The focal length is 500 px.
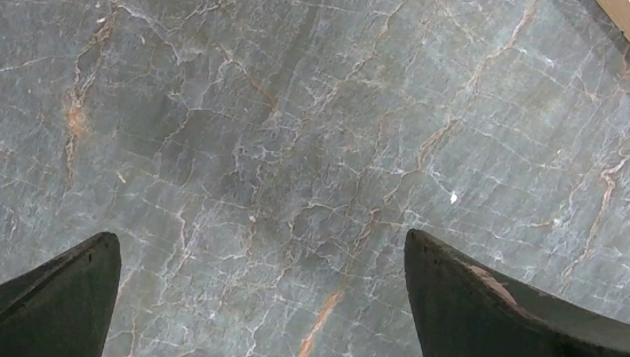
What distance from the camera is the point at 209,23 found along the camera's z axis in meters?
0.234

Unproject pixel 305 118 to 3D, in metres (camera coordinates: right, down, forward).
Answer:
(-0.005, -0.030, 0.250)

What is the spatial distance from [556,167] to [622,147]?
3.5 cm

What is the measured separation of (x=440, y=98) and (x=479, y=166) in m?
0.042

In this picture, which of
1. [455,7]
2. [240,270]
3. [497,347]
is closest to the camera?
[497,347]

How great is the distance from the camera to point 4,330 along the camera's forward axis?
78 mm

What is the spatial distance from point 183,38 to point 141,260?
120 mm

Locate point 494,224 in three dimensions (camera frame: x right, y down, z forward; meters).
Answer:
(0.095, 0.025, 0.275)

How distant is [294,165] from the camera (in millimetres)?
256

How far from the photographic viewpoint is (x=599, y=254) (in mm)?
285

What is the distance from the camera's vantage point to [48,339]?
0.094 m

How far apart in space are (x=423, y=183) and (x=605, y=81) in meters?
0.101

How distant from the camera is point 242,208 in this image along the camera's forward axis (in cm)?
26.0

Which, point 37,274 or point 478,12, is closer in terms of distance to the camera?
point 37,274

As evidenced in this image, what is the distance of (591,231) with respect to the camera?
11.06 inches

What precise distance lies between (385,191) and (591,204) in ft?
0.362

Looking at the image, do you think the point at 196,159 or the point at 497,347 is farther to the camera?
the point at 196,159

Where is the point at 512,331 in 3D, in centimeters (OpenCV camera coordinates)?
(3.3, 2.6, 8.7)

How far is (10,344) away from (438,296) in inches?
3.61

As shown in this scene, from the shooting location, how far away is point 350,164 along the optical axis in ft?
0.849

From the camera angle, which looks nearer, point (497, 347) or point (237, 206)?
point (497, 347)

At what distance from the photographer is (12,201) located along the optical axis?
24.8 centimetres

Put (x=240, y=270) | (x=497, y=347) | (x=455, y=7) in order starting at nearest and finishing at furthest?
(x=497, y=347)
(x=455, y=7)
(x=240, y=270)
